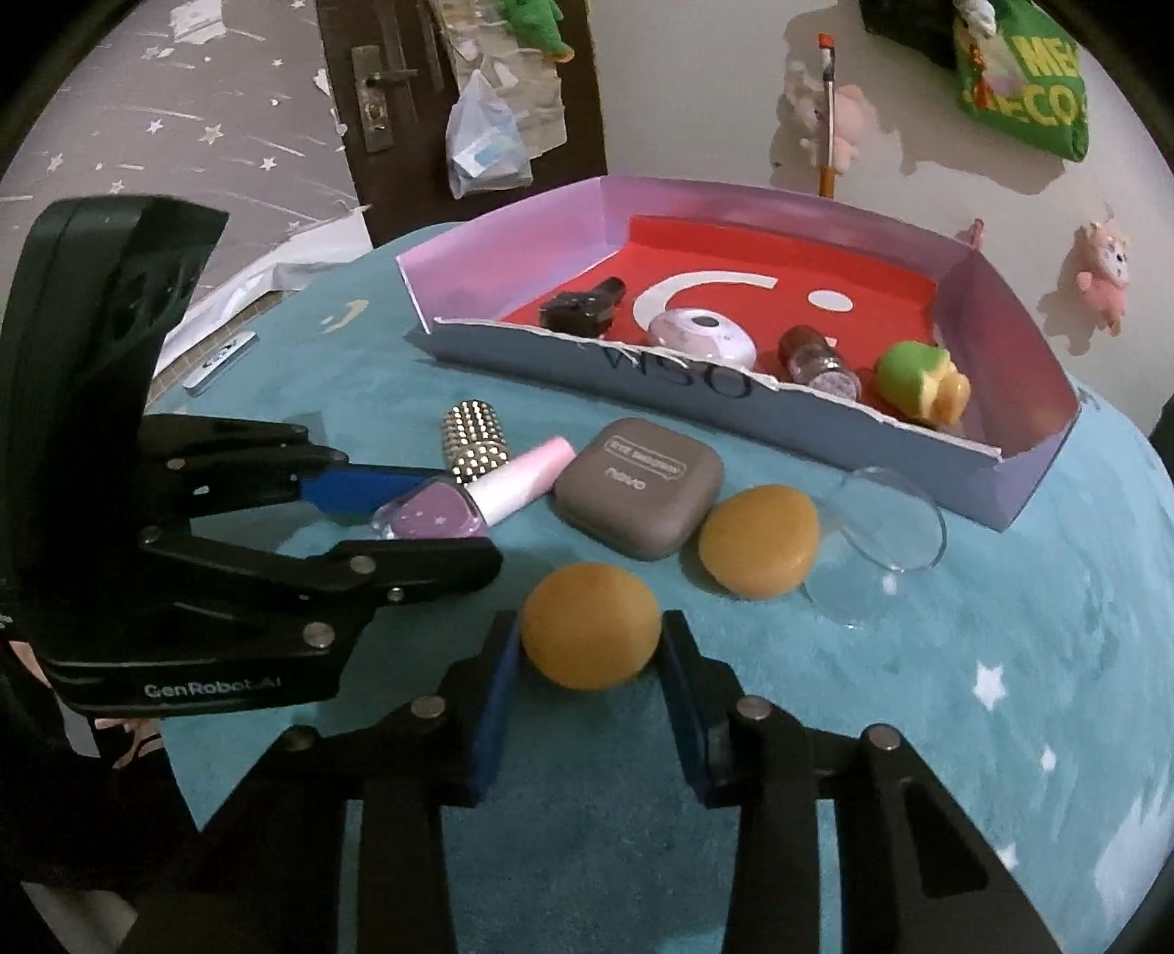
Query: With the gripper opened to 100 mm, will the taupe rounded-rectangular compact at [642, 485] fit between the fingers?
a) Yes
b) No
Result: a)
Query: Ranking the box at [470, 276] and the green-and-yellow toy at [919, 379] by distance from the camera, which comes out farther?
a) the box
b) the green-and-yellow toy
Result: a)
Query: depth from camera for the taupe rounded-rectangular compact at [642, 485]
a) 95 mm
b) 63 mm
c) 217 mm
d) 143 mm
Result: d)
